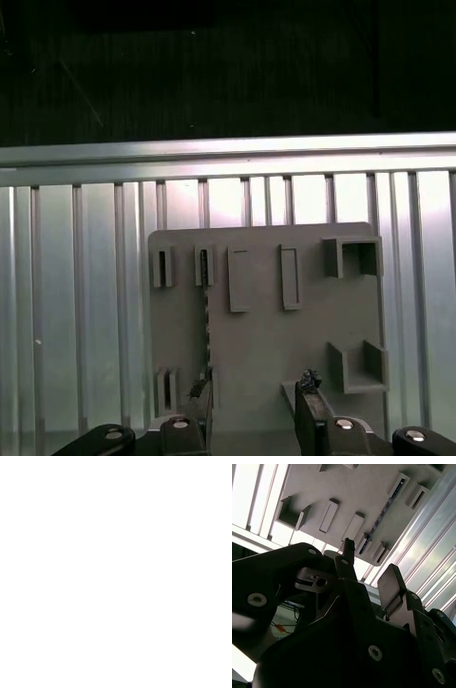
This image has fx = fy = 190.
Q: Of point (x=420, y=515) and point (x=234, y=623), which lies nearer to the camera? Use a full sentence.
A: For point (x=420, y=515) versus point (x=234, y=623), closer to the camera is point (x=234, y=623).
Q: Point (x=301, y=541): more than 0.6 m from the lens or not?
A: No.
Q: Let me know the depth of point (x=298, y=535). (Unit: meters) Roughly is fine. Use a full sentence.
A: The distance from the camera to point (x=298, y=535) is 0.35 m.
